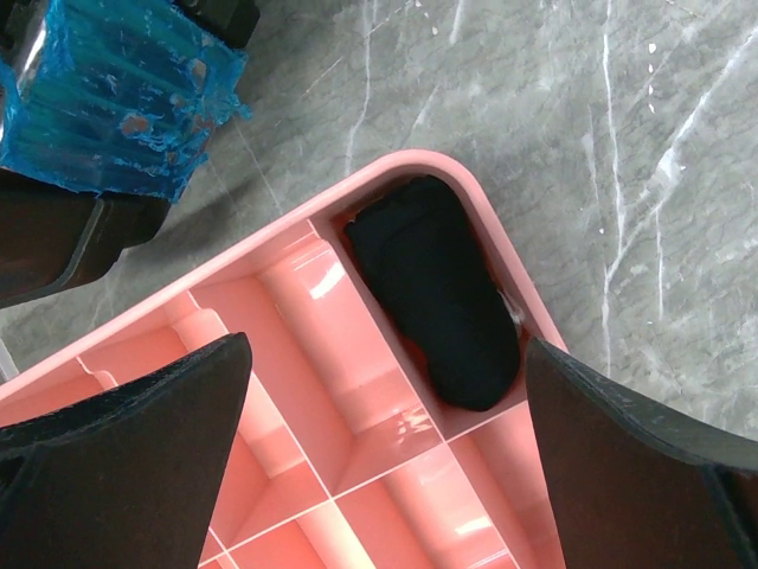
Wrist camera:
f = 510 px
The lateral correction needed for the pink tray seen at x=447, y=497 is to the right.
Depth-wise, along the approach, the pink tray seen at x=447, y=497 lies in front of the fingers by 0.013 m.
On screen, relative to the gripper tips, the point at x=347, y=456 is lower.
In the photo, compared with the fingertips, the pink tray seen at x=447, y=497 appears lower.
